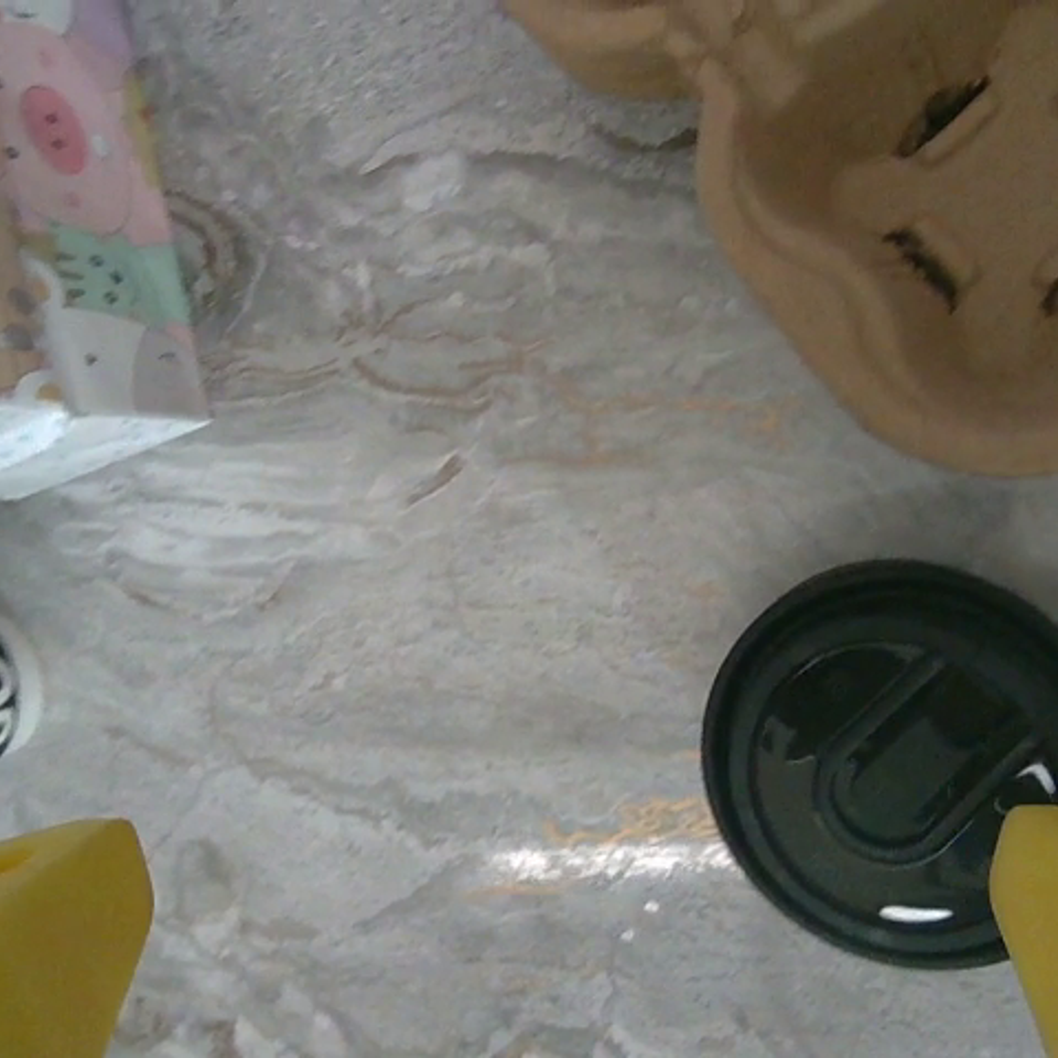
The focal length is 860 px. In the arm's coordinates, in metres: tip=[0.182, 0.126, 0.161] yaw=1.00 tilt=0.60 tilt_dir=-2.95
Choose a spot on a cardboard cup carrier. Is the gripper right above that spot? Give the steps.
Cardboard cup carrier: pixel (957, 221)
Where the gripper would land: (772, 680)
Offset right in the image ~ 0.038 m
Offset up in the image ~ 0.099 m
Image right, in the arm's axes = (cos(yaw), sin(yaw)) = (cos(1.00), sin(1.00)) = (0.540, 0.841)
Image up, in the arm's axes = (-sin(yaw), cos(yaw)) = (-0.841, 0.540)
Move = offset right * image right + offset up * image up = 0.038 * (0.540, 0.841) + 0.099 * (-0.841, 0.540) = (-0.063, 0.085) m
New position = tip + move = (0.182, 0.126) + (-0.063, 0.085) = (0.119, 0.211) m
Distance to move = sqrt((-0.063)**2 + 0.085**2) = 0.106 m
Lined up (within 0.02 m)? 0.106 >= 0.02, so no
